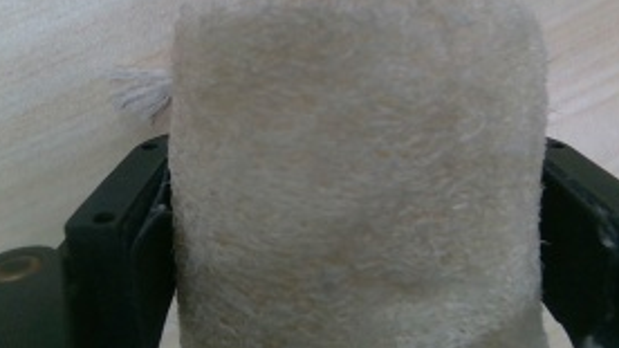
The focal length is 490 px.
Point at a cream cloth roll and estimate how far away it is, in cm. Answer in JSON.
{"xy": [357, 200], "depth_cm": 6.4}
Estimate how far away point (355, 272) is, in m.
0.064
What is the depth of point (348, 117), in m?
0.062
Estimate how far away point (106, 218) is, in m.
0.070
